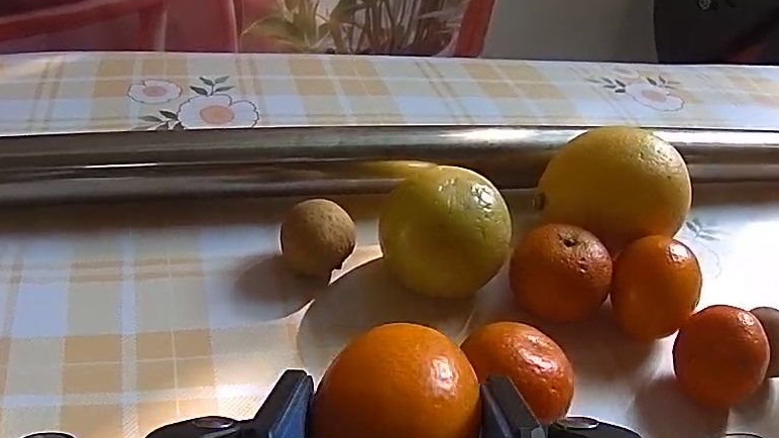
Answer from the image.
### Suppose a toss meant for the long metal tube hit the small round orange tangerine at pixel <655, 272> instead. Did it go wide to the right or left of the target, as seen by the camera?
right

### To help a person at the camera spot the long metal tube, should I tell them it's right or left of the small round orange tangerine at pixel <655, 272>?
left

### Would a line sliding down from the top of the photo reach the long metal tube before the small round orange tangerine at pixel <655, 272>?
yes

